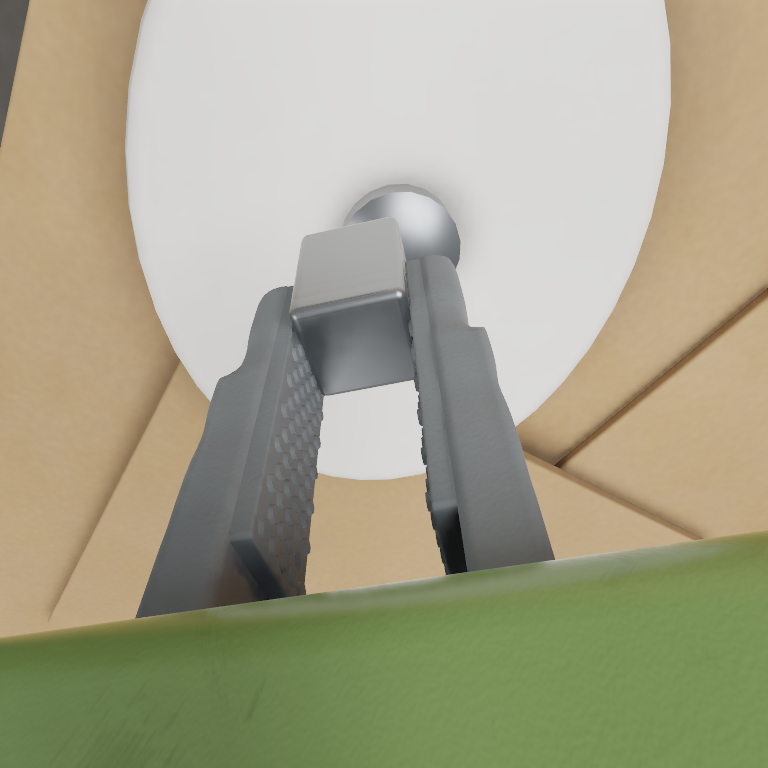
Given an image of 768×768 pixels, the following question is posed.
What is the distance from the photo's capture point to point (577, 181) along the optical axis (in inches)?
7.80

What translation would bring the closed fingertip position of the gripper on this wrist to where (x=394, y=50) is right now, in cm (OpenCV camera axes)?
(0.8, -7.8, 2.7)

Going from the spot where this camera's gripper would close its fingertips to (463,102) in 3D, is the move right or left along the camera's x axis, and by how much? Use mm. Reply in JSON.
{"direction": "right", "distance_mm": 31}

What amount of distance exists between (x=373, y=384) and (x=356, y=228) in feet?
0.125

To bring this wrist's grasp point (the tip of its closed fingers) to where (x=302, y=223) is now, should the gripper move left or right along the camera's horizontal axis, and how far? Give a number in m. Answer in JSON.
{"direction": "left", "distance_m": 0.025}

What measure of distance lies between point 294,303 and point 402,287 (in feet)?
0.072

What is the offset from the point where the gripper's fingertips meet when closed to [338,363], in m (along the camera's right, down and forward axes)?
(-0.005, 0.022, -0.028)

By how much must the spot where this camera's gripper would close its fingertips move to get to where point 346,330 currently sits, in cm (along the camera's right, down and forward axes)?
(-0.3, 1.6, -3.3)

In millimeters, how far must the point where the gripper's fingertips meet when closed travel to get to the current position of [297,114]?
75

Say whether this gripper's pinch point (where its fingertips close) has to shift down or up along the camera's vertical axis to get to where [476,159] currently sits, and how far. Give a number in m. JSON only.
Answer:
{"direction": "up", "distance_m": 0.052}

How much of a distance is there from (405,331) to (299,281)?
2.5cm

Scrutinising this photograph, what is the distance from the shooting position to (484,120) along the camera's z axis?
0.605 feet

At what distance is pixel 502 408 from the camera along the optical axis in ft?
0.263

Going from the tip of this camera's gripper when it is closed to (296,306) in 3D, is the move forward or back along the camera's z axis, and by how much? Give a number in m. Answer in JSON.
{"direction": "back", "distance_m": 0.035}

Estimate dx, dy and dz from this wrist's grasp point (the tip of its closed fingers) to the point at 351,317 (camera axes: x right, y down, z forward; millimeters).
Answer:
(-1, 13, -35)

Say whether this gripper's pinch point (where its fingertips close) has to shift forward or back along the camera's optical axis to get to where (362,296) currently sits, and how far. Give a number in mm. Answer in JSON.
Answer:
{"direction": "back", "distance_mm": 37}

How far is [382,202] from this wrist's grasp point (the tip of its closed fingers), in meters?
0.056

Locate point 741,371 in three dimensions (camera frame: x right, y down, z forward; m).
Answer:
(0.194, -0.007, 0.297)

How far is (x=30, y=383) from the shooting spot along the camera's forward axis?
303 mm

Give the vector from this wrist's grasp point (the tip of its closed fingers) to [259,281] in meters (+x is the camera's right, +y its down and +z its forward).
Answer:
(-0.043, -0.013, 0.068)
